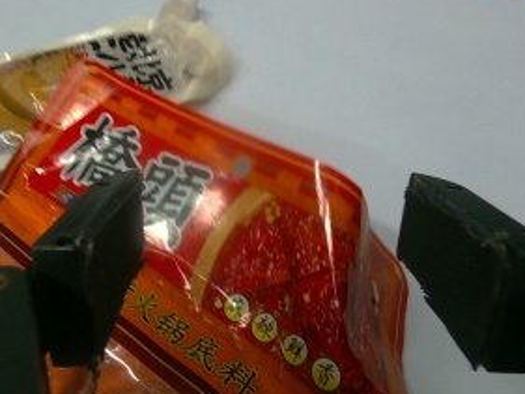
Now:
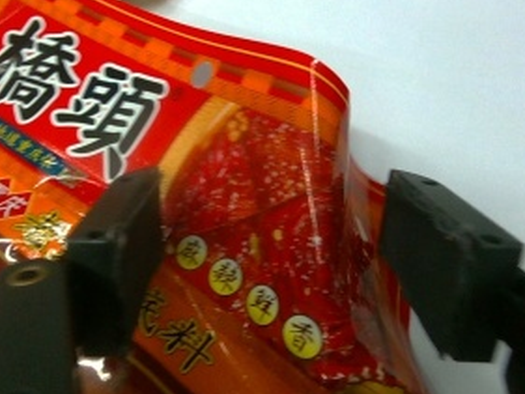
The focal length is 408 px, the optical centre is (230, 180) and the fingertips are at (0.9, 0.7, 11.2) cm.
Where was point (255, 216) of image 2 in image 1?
[288, 283]
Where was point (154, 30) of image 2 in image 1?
[200, 127]
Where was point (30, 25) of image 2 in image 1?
[102, 121]
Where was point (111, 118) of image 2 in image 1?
[168, 198]
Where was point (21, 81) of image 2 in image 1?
[95, 166]
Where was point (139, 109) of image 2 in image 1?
[190, 191]
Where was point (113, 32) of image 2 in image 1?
[167, 127]
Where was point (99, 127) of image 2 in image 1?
[159, 205]
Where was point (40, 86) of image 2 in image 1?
[110, 171]
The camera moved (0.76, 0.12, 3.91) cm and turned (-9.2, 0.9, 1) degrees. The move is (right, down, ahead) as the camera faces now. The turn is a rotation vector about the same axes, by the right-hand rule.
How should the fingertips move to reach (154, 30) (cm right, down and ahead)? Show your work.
In image 1: (200, 127)
Lens distortion: small
Without the rotation = (200, 127) rotated by (9.2, -0.9, -1) degrees = (191, 59)
Shift in x = 191 - 154 = 37 px
Pixels from centre = 191 - 230 = -39 px
Depth = (focal length × move right - pixels from centre × move ahead) / shift = (408 × 0.76 - (-39) × 3.91) / 37 = (310.08 - (-152.49)) / 37 = 462.57 / 37 = 12.5 cm
Right of the camera = (x - centre x) × depth / focal length = (154 - 230) × 12.5 / 408 = -2.3 cm
Down from the camera = (y - centre y) × depth / focal length = (30 - 180) × 12.5 / 408 = -4.6 cm
From the fingertips = (right, down, depth) - fingertips = (-2.3, -4.6, 12.5) - (0.9, 0.7, 11.2) = (-3.2, -5.3, 1.3) cm
If I closed now, would that point be between the fingertips? no
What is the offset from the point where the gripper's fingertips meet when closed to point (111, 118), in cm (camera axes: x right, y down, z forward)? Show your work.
In image 1: (168, 198)
Lens distortion: small
Without the rotation = (168, 198) rotated by (9.2, -0.9, -1) degrees = (161, 133)
Shift in x = 161 - 111 = 50 px
Pixels from centre = 161 - 230 = -69 px
Depth = (focal length × move right - pixels from centre × move ahead) / shift = (408 × 0.76 - (-69) × 3.91) / 50 = (310.08 - (-269.79)) / 50 = 579.87 / 50 = 11.6 cm
Right of the camera = (x - centre x) × depth / focal length = (111 - 230) × 11.6 / 408 = -3.4 cm
Down from the camera = (y - centre y) × depth / focal length = (118 - 180) × 11.6 / 408 = -1.8 cm
From the fingertips = (right, down, depth) - fingertips = (-3.4, -1.8, 11.6) - (0.9, 0.7, 11.2) = (-4.3, -2.5, 0.4) cm
If I closed now, would that point be between the fingertips? no
